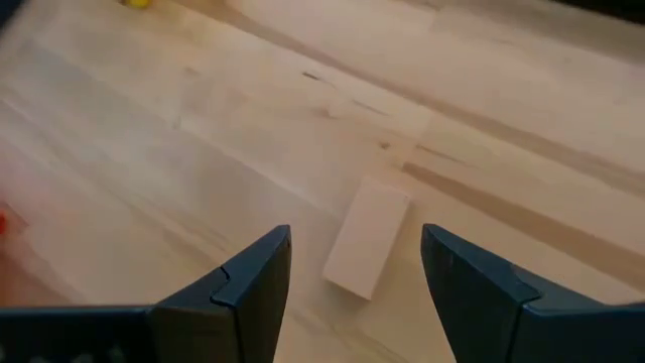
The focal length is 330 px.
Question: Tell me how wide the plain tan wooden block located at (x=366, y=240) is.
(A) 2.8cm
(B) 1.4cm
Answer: A

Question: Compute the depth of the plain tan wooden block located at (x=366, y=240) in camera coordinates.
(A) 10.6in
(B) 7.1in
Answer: B

